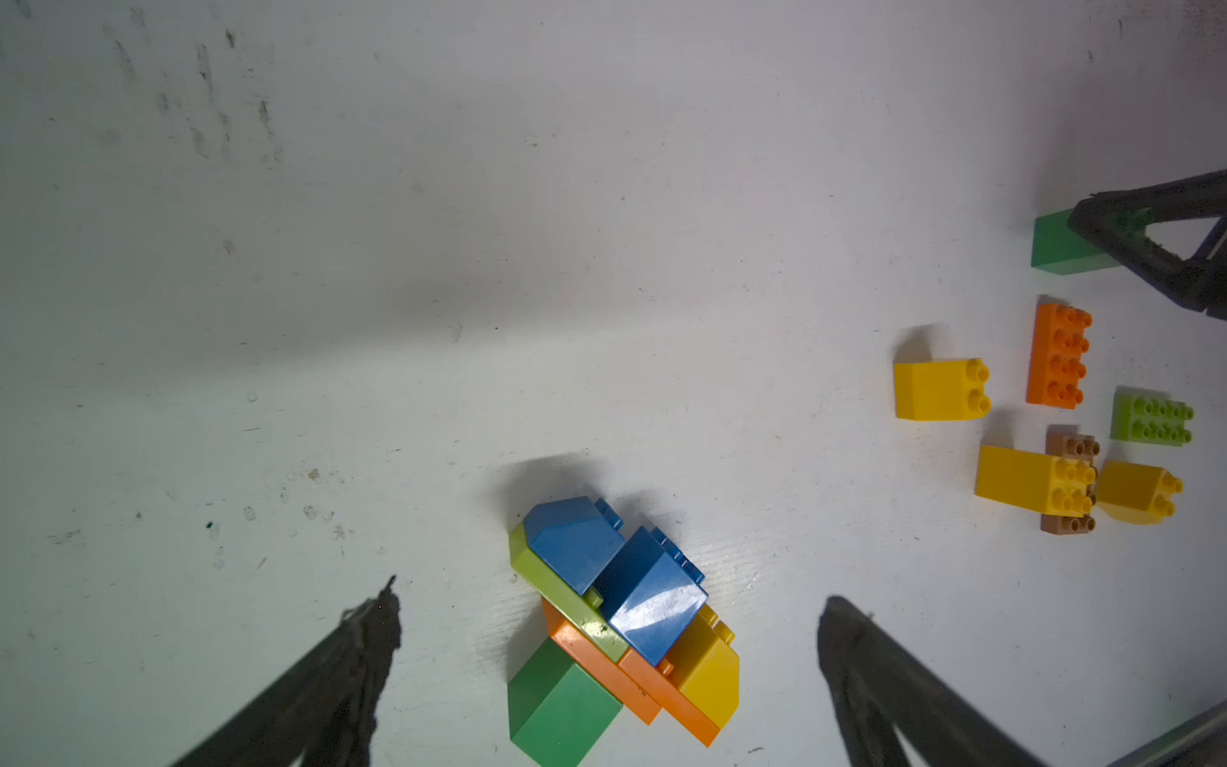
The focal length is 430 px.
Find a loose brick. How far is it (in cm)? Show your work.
Pixel: (1059, 356)
Opposite edges: (1053, 406), (1065, 305)
Size in the image = sqrt((1065 - 1053)^2 + (406 - 305)^2) = 102 px
Physical size: about 6.2 cm
Distance from the camera = focal length * physical size / size in the image = 430 * 6.2 / 102 = 26.1 cm
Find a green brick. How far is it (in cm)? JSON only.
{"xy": [1057, 248], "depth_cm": 27.7}
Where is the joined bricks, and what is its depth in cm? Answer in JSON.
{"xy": [618, 618], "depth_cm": 18.6}
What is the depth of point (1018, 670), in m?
0.295
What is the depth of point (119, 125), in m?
0.164
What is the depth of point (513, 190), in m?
0.201
